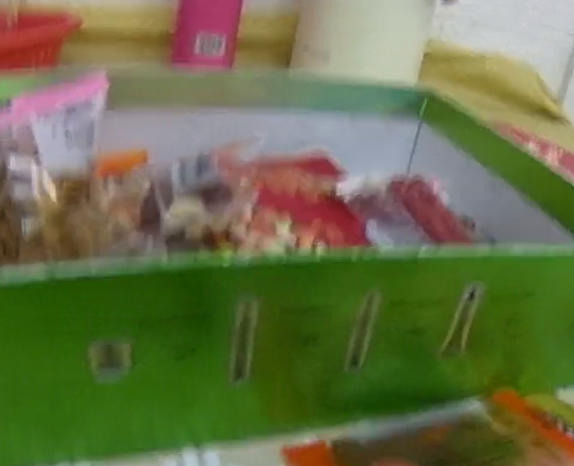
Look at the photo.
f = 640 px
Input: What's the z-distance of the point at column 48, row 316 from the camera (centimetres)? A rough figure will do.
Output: 15 cm
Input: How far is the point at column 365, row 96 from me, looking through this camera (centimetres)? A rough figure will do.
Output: 38 cm
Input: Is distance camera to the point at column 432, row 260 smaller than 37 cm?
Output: yes
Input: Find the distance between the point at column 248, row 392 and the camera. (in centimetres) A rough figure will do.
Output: 19 cm
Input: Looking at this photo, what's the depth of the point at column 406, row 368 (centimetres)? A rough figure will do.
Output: 20 cm
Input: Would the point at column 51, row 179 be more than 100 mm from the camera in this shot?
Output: yes
